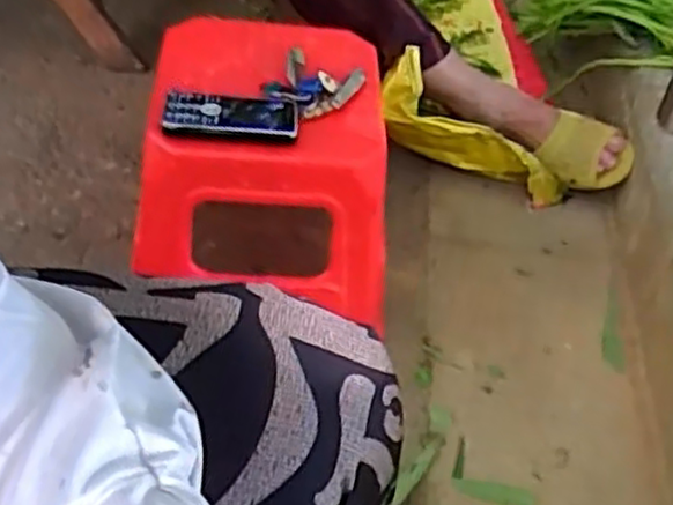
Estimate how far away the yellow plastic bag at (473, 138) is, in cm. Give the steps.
Edges: (392, 67), (548, 206)
Actual size ≈ 27.0 cm
Apparent size = sqrt((548 - 392)^2 + (206 - 67)^2) = 209 px
Focal length ≈ 840 px
Distance from the camera = focal length * actual size / apparent size = 840 * 27.0 / 209 = 108.5 cm
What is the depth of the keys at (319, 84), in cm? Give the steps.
Edges: (289, 50), (356, 95)
Actual size ≈ 8.1 cm
Apparent size = sqrt((356 - 289)^2 + (95 - 50)^2) = 81 px
Distance from the camera = focal length * actual size / apparent size = 840 * 8.1 / 81 = 84.0 cm
